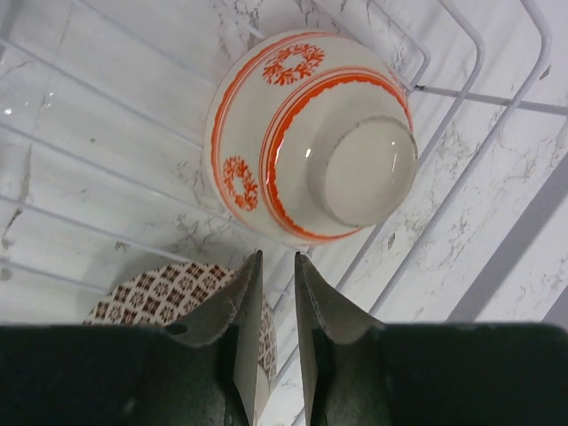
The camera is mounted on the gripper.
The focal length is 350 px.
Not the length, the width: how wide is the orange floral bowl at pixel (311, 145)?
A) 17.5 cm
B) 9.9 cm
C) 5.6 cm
B
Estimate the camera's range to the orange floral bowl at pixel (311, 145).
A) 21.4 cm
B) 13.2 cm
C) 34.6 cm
B
